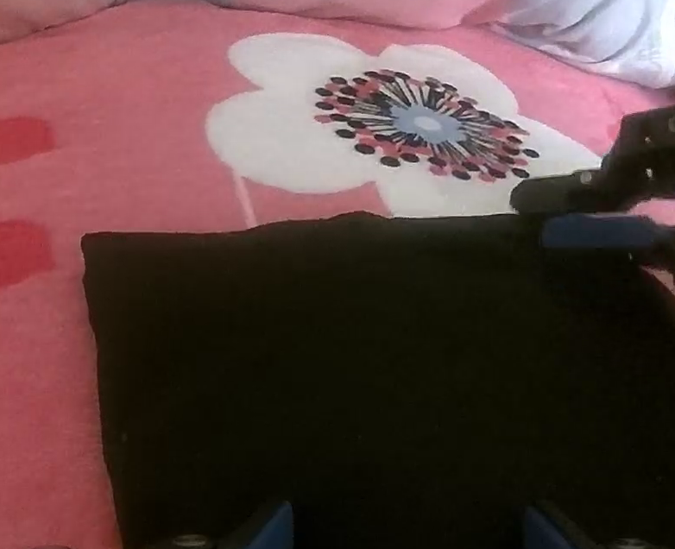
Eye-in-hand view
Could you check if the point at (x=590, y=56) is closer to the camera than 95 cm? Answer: Yes.
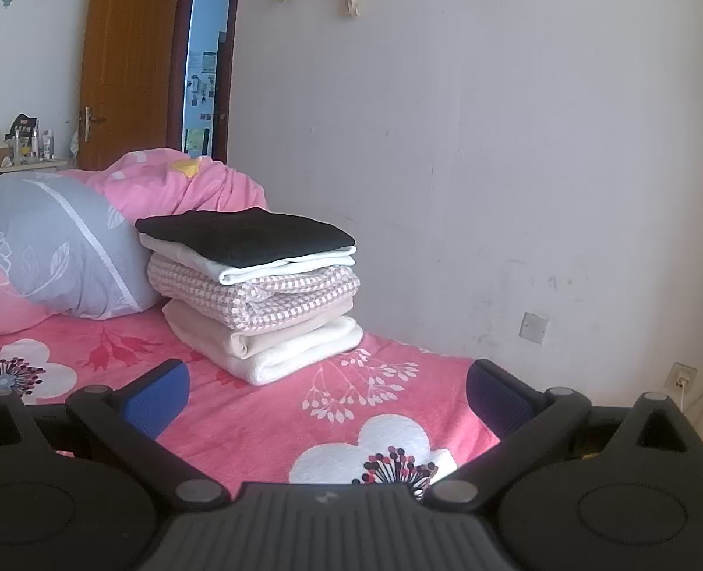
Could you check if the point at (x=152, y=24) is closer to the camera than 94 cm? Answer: No.
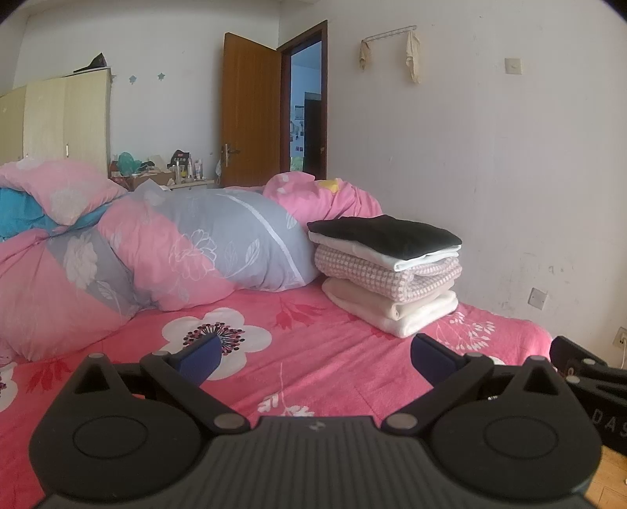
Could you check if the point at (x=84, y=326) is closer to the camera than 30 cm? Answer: No.
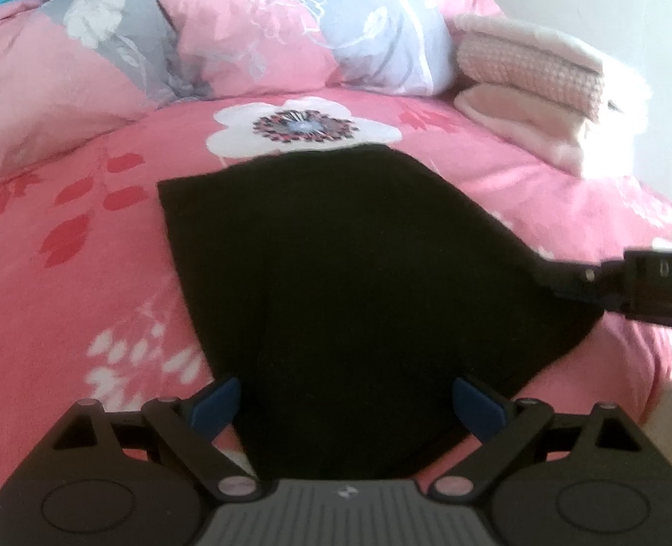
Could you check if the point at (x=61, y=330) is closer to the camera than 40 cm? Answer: Yes.
